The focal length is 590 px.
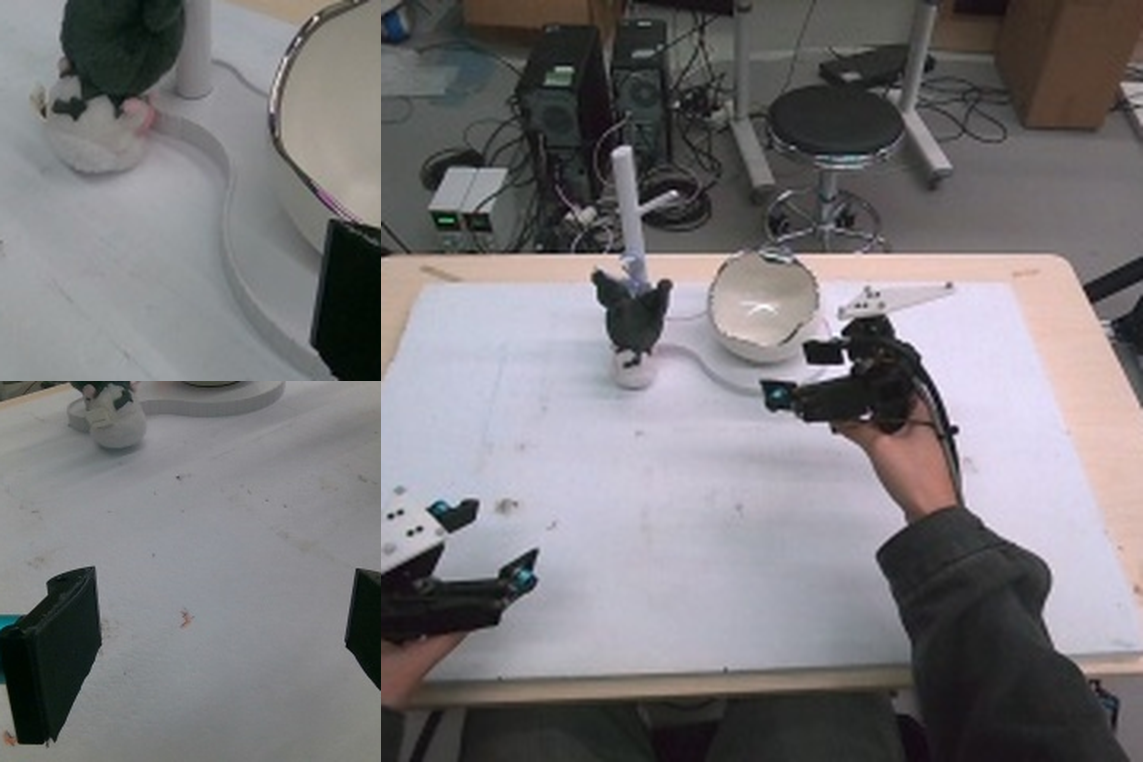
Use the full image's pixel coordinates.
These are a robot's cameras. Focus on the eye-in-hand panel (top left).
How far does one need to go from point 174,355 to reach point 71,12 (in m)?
0.166

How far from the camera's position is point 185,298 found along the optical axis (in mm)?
265

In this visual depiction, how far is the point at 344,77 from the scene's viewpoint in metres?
0.269

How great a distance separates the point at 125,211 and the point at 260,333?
0.304ft

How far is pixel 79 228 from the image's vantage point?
29.5 centimetres

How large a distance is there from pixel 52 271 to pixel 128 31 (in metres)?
0.116

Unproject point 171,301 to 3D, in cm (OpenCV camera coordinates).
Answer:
(-0.9, 4.9, 26.4)

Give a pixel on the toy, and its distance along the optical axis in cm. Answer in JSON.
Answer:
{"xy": [117, 33], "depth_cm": 27.0}

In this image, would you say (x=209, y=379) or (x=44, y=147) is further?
(x=44, y=147)

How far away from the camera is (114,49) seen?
0.273 m

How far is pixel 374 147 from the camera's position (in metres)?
0.283

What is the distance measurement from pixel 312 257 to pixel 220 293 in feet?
0.132

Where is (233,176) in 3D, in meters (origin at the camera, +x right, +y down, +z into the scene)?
(0.019, -0.006, 0.300)

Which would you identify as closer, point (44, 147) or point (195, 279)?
point (195, 279)

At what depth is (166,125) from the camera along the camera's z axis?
34.2 cm

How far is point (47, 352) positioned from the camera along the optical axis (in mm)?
244

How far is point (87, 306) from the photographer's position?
26.1 cm

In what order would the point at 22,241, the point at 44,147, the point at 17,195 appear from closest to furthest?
1. the point at 22,241
2. the point at 17,195
3. the point at 44,147
